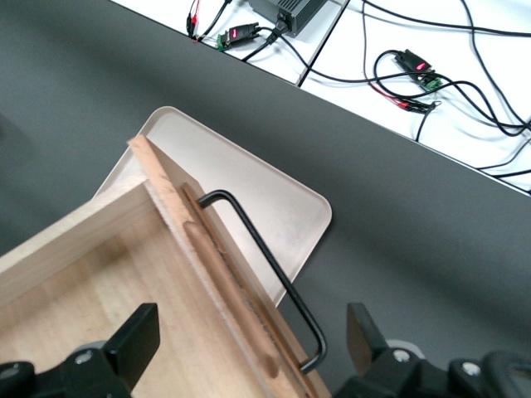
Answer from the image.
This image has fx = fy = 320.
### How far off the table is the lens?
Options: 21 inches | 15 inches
21 inches

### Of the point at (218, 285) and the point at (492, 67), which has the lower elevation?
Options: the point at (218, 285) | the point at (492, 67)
the point at (492, 67)

